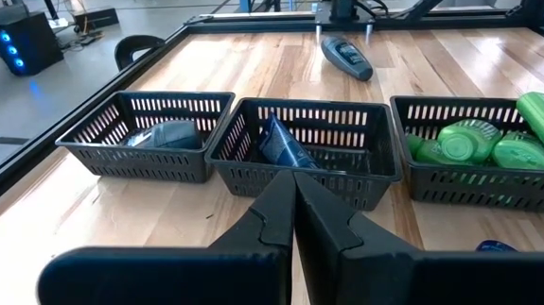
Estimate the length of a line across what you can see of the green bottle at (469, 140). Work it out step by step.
True span ≈ 4.5 cm
Endpoints: (438, 137), (495, 143)
Span in pixels = √((495 - 438)² + (143 - 137)²) = 57 px
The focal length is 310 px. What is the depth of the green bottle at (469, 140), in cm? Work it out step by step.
Depth = focal length × true span / span in pixels = 310 × 4.5 / 57 = 24.5 cm
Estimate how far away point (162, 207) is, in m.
0.293
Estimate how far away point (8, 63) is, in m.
3.220
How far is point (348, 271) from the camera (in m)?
0.056
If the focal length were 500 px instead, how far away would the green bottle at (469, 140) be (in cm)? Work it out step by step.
Depth = focal length × true span / span in pixels = 500 × 4.5 / 57 = 39.5 cm
